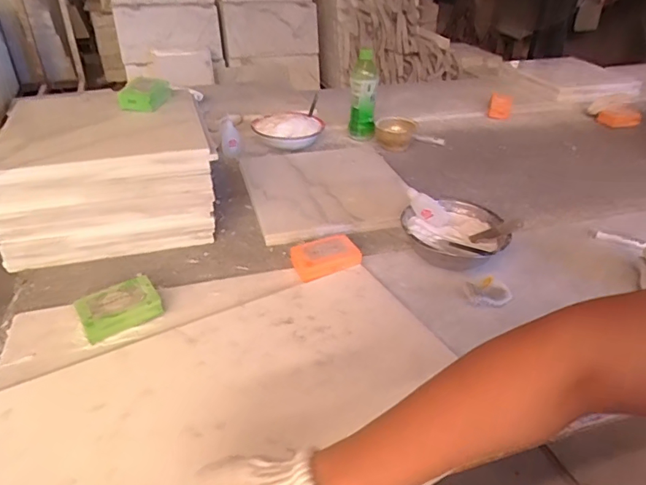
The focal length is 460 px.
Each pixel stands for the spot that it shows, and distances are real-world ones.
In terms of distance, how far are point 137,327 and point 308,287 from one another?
226 mm

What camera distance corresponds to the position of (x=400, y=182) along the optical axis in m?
0.901

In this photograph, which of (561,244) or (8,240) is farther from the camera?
(561,244)

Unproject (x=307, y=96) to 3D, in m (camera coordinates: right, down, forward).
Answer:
(-0.044, -0.407, 1.285)

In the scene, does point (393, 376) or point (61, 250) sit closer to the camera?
point (393, 376)

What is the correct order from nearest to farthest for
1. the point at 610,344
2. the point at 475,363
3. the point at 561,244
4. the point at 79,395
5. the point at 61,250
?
1. the point at 610,344
2. the point at 475,363
3. the point at 79,395
4. the point at 61,250
5. the point at 561,244

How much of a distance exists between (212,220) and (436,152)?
0.582 meters

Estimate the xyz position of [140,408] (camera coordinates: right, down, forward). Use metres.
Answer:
(-0.189, 0.172, 0.478)

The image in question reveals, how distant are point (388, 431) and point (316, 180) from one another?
0.614m

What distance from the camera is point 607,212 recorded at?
0.878 m

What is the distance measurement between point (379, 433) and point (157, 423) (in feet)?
0.791

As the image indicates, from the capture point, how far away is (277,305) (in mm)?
611

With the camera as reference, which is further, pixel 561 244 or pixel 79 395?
pixel 561 244

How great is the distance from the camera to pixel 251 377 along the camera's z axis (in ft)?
1.692

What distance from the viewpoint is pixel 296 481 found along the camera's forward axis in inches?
12.58

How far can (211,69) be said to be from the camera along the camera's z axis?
8.829 feet

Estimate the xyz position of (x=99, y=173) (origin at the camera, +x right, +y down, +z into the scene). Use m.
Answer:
(-0.310, -0.096, 0.641)

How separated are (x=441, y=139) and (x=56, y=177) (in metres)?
0.838

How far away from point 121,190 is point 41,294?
181 millimetres

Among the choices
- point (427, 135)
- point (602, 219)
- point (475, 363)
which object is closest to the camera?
point (475, 363)

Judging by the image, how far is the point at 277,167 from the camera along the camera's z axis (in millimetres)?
943

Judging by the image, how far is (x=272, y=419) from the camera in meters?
0.473

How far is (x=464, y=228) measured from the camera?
0.753 meters
